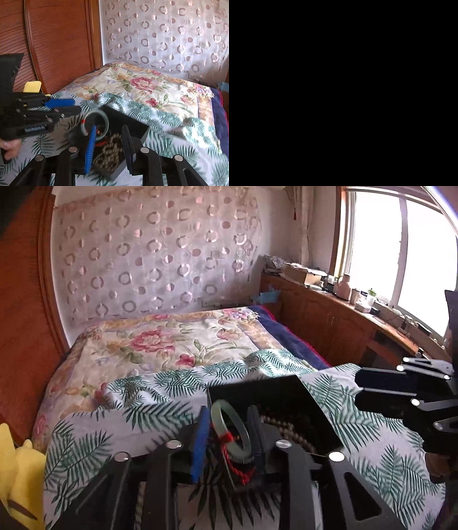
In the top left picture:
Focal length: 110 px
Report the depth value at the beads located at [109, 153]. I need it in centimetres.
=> 20.6
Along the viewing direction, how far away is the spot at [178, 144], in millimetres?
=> 225
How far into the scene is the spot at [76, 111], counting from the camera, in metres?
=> 0.189
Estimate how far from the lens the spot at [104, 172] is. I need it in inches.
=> 5.5
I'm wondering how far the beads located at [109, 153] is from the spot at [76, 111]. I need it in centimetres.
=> 10.7
